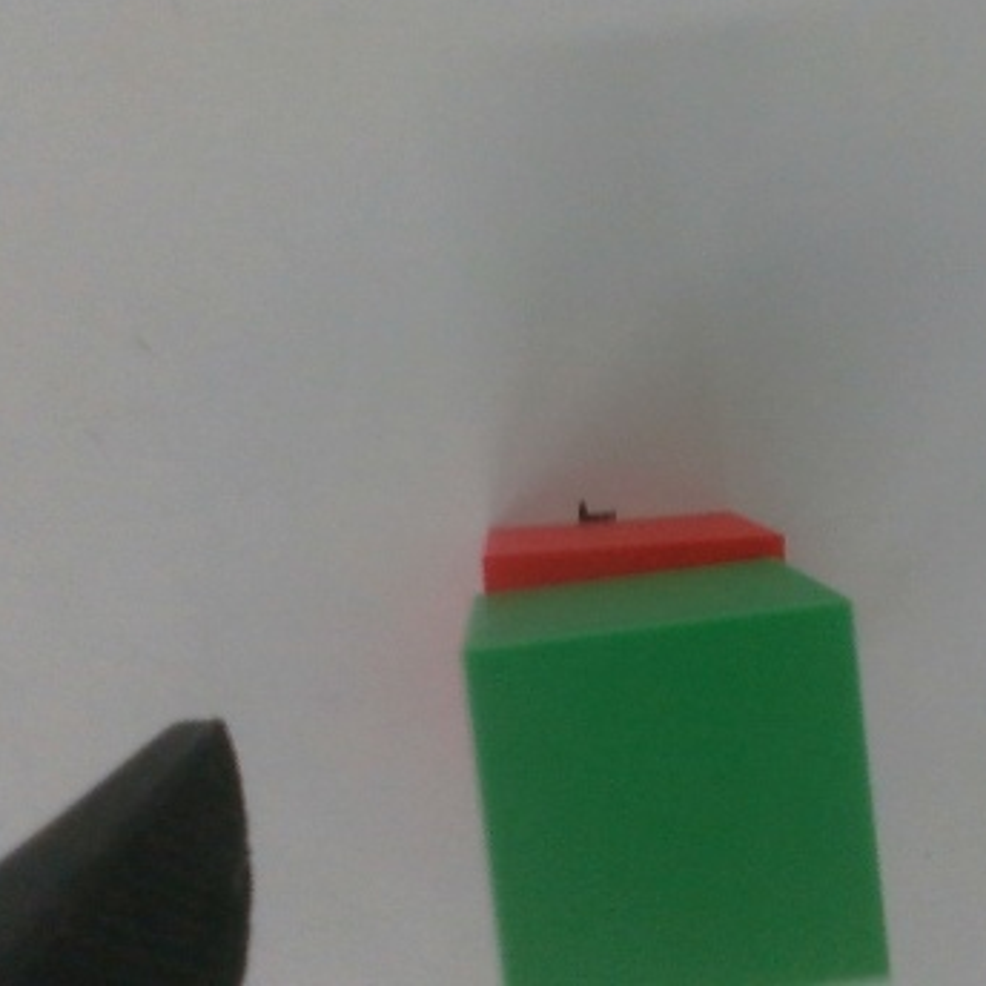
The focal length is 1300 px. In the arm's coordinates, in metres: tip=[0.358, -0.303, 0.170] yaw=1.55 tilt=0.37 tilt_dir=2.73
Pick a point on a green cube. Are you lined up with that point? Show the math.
Green cube: at (663, 683)
Going straight down, the gripper lands at: (617, 749)
Error right in the picture ≈ 0.005 m
Error up in the picture ≈ 0.007 m
Picture right, in the arm's axes = (cos(yaw), sin(yaw)) = (cos(1.55), sin(1.55)) = (0.021, 1.000)
Picture up, in the arm's axes = (-sin(yaw), cos(yaw)) = (-1.000, 0.021)
Move = error right · picture right + error up · picture up = 0.005 · (0.021, 1.000) + 0.007 · (-1.000, 0.021) = (-0.007, 0.005) m
Goal = tip + move = (0.358, -0.303) + (-0.007, 0.005) = (0.351, -0.298) m
Length of the move = √((-0.007)² + 0.005²) = 0.009 m
Lined up (within 0.02 m)? 0.009 < 0.02, so yes
